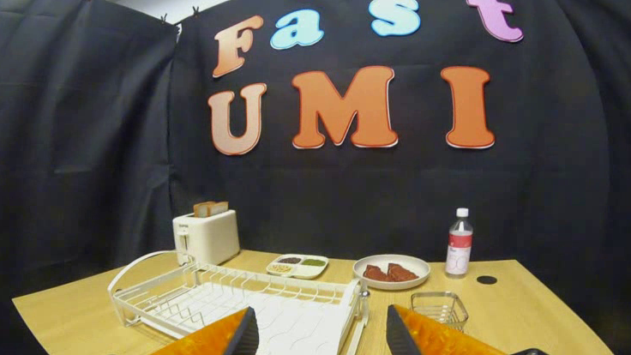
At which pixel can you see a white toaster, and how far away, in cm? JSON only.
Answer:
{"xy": [207, 235], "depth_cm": 70.6}

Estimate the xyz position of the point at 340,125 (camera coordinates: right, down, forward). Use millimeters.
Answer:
(79, -189, 874)

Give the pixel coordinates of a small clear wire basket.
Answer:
(440, 308)

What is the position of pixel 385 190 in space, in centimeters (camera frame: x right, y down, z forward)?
(21.2, 4.5, 83.5)

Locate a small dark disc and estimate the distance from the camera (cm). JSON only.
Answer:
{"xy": [486, 279], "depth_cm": 54.1}

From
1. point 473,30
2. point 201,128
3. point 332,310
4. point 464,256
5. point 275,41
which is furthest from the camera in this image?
point 201,128

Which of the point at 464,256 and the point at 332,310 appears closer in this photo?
the point at 332,310

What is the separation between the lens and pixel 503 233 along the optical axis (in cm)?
69.9

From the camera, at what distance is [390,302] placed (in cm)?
50.3

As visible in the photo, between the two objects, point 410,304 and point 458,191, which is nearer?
point 410,304

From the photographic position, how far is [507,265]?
599mm

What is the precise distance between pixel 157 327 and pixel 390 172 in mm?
756

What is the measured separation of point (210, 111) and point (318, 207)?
2.066 feet

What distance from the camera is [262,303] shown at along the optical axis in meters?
0.491

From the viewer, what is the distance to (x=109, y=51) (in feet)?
2.842

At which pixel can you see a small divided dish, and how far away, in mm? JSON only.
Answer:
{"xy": [297, 266], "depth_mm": 729}

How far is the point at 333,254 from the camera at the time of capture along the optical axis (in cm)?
89.9

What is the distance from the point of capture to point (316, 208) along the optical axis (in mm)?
917

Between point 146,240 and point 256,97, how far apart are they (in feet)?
2.680

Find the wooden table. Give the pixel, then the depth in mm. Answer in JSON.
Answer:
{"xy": [534, 331], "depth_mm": 285}

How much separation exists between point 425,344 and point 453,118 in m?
0.804

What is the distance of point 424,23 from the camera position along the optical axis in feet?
2.469

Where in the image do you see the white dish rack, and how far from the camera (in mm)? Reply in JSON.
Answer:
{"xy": [240, 300], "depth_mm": 504}
